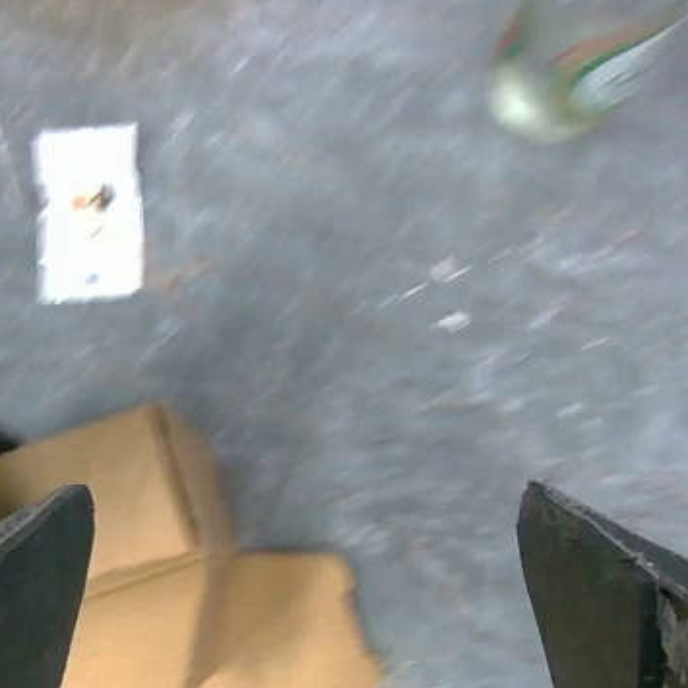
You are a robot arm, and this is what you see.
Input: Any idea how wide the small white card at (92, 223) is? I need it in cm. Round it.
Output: 5 centimetres
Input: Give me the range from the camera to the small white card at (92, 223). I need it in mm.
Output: 349 millimetres
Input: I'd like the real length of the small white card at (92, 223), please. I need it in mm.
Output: 80 millimetres
